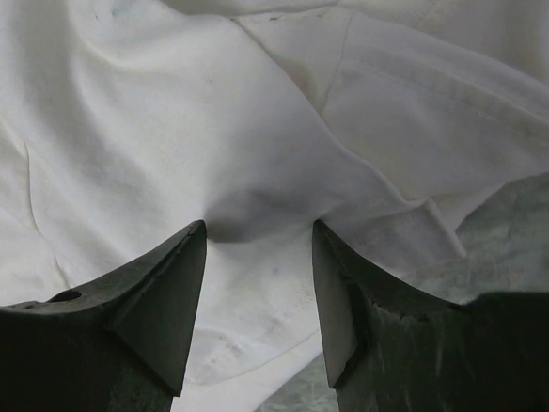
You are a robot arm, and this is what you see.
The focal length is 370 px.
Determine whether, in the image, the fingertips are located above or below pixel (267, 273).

above

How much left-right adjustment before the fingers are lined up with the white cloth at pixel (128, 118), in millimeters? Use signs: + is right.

-52

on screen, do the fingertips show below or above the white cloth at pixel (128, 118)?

below

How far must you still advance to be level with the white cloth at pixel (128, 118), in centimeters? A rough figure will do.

3

